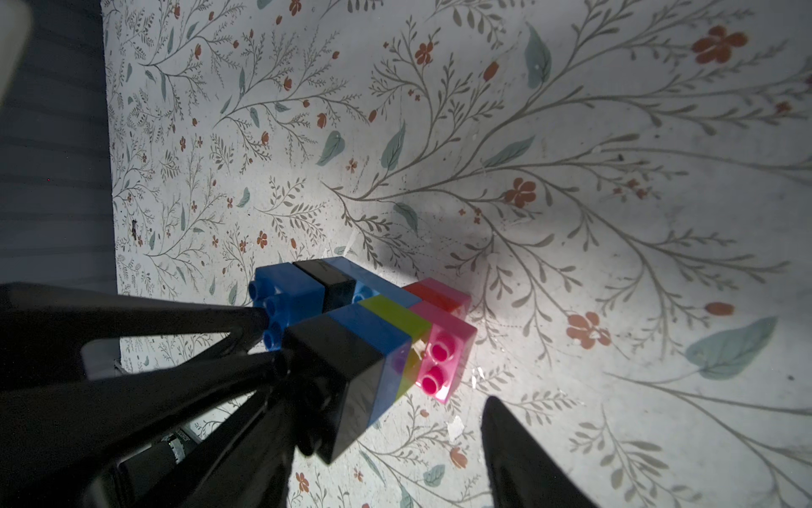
- Before grasping the lime green brick located at [396, 314], what lateral and vertical alignment move is needed?
- Shift 0.0 centimetres to the left and 0.7 centimetres up.
- Advance the TCP 7 centimetres along its approach direction: would it remain short of the lime green brick located at [396, 314]?
- Nope.
